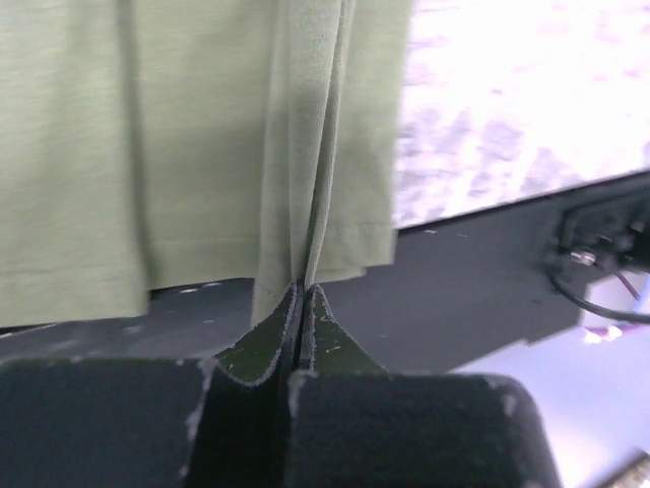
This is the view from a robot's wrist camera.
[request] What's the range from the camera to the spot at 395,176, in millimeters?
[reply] 218 mm
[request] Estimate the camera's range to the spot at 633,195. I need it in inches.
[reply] 12.2 in
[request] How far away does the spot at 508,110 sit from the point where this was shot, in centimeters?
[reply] 23.7 cm
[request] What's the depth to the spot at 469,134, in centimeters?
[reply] 23.1 cm
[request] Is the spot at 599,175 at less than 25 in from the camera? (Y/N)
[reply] Y
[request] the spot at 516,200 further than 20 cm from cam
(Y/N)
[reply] Y
